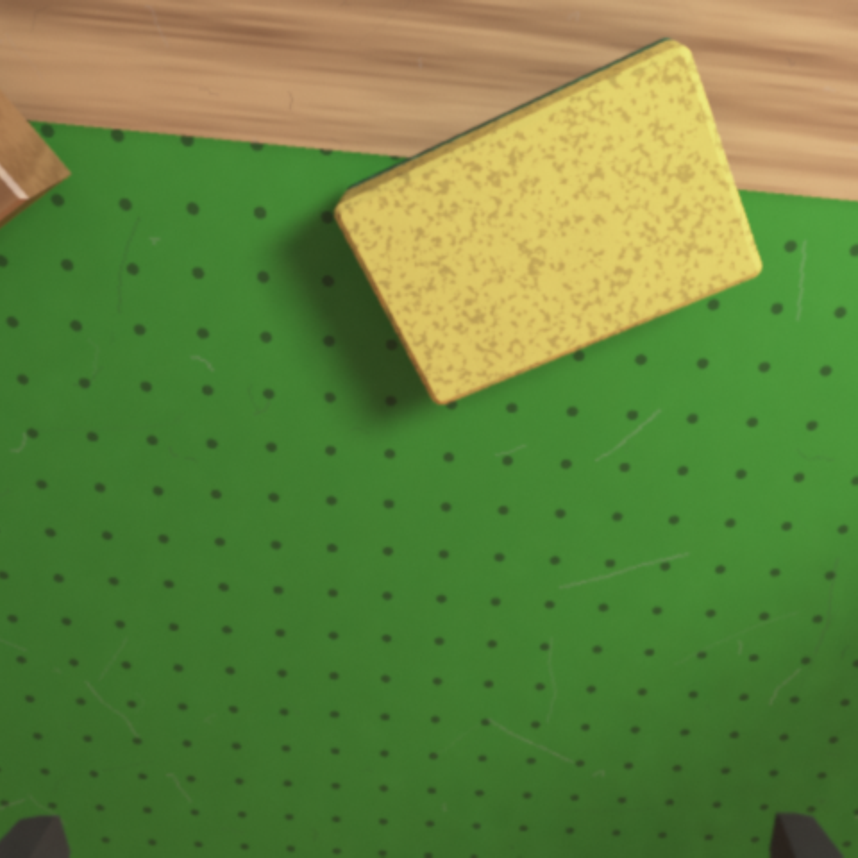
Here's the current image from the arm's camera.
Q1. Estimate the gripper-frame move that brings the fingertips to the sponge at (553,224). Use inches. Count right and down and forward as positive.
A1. [+0.9, -0.1, +7.7]

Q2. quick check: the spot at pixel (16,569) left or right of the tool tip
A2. left

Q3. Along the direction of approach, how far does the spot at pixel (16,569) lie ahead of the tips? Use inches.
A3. 8.8

